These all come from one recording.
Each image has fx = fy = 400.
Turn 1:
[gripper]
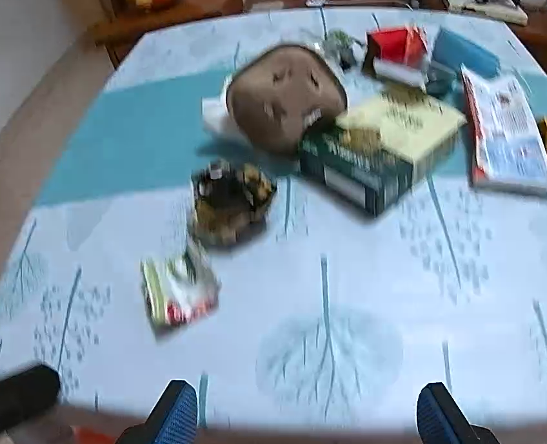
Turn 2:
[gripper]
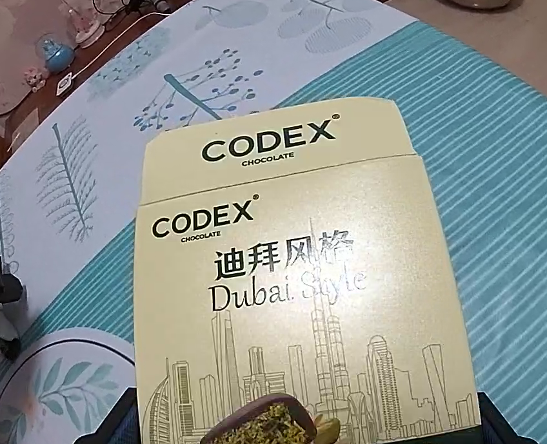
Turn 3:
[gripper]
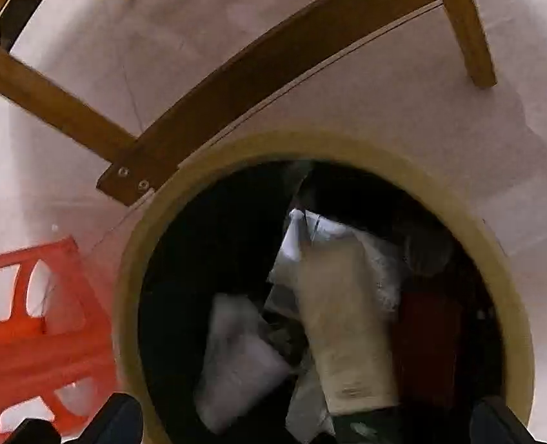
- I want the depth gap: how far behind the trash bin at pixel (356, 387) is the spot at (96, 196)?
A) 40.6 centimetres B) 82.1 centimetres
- A
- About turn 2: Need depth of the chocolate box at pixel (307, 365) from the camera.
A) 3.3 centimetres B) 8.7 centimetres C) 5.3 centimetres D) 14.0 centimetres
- B
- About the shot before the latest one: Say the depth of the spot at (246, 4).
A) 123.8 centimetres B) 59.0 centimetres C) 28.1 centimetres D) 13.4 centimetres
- C
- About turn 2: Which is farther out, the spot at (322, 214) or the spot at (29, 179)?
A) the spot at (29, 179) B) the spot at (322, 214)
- A
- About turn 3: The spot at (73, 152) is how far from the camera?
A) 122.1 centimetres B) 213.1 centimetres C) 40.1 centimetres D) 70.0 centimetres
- D
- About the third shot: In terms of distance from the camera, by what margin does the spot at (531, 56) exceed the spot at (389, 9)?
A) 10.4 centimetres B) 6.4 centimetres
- B
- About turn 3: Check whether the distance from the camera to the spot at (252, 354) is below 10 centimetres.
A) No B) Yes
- A
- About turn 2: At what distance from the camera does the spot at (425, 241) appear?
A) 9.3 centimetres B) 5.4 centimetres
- A
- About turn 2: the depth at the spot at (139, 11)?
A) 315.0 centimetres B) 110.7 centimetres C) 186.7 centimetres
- B
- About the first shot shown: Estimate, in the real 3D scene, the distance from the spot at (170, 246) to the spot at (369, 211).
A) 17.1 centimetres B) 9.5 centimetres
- A
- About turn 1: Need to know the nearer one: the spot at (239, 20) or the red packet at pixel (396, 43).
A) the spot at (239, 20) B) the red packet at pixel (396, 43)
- B
